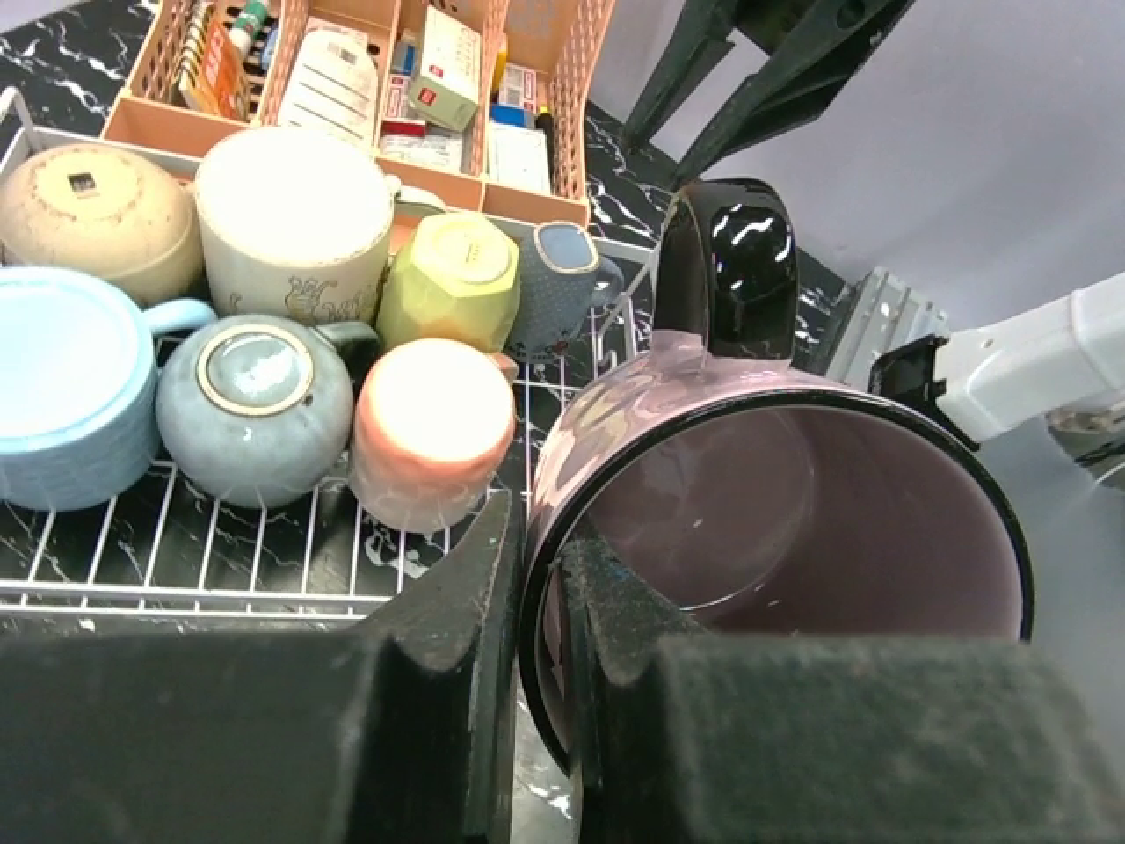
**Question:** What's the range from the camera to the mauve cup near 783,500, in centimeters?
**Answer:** 16.3 cm.

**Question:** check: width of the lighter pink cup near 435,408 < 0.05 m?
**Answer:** Nope.

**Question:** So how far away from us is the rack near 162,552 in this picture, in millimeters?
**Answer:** 405 mm.

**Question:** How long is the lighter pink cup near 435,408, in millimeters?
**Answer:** 113 mm.

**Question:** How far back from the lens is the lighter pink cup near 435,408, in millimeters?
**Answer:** 353 mm.

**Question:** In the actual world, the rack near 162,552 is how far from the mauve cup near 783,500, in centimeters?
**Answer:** 37.8 cm.

